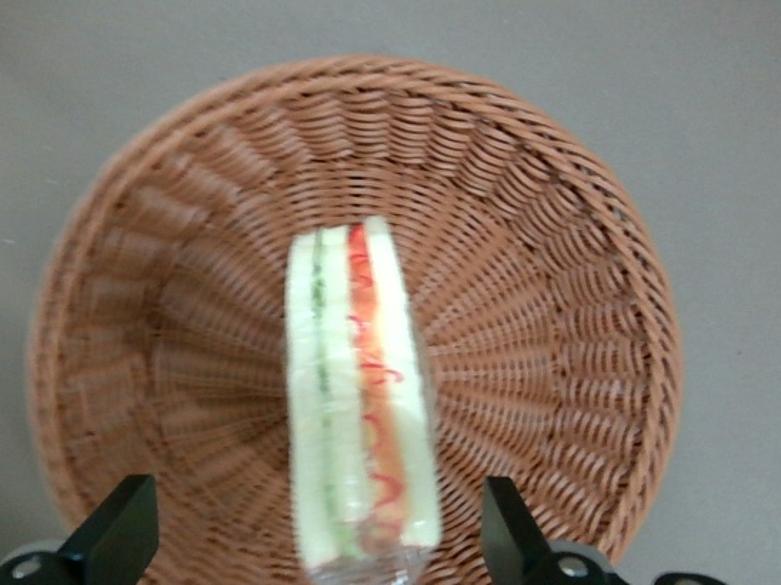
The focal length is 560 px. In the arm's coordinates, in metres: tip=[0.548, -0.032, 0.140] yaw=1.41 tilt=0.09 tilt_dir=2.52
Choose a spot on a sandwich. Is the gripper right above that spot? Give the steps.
Sandwich: pixel (359, 385)
Spot straight below the gripper: (326, 456)
Gap right in the picture: about 0.012 m
Gap up in the picture: about 0.020 m
Picture right, in the arm's axes = (cos(yaw), sin(yaw)) = (cos(1.41), sin(1.41)) = (0.160, 0.987)
Picture up, in the arm's axes = (-sin(yaw), cos(yaw)) = (-0.987, 0.160)
Move = gap right * picture right + gap up * picture up = 0.012 * (0.160, 0.987) + 0.020 * (-0.987, 0.160) = (-0.018, 0.015) m
Goal = tip + move = (0.548, -0.032) + (-0.018, 0.015) = (0.530, -0.017) m
Distance to move = sqrt((-0.018)^2 + 0.015^2) = 0.023 m
Lined up (within 0.02 m)? 0.023 >= 0.02, so no
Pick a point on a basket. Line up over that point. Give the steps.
Basket: pixel (547, 241)
Spot straight below the gripper: (326, 456)
Gap right in the picture: about 0.109 m
Gap up in the picture: about 0.073 m
Picture right, in the arm's axes = (cos(yaw), sin(yaw)) = (cos(1.41), sin(1.41)) = (0.160, 0.987)
Picture up, in the arm's axes = (-sin(yaw), cos(yaw)) = (-0.987, 0.160)
Move = gap right * picture right + gap up * picture up = 0.109 * (0.160, 0.987) + 0.073 * (-0.987, 0.160) = (-0.055, 0.119) m
Goal = tip + move = (0.548, -0.032) + (-0.055, 0.119) = (0.493, 0.087) m
Distance to move = sqrt((-0.055)^2 + 0.119^2) = 0.131 m
Lined up before moving (within 0.02 m)? 0.131 >= 0.02, so no
